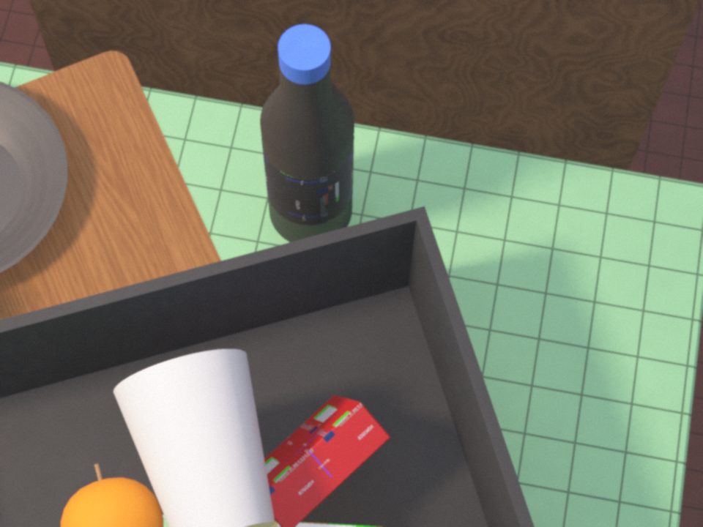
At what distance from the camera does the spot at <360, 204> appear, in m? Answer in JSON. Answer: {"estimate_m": 1.080}
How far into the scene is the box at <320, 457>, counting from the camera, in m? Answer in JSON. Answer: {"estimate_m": 0.927}
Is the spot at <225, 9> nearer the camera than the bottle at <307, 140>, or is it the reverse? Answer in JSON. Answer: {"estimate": "bottle at <307, 140>"}
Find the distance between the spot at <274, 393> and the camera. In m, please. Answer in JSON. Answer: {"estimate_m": 1.024}
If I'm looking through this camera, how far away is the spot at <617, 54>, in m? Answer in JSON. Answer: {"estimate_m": 1.532}
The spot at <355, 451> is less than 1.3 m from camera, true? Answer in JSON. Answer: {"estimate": true}
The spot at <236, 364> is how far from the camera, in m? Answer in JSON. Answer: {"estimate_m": 0.896}
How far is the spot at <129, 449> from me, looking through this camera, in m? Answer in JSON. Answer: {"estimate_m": 1.009}
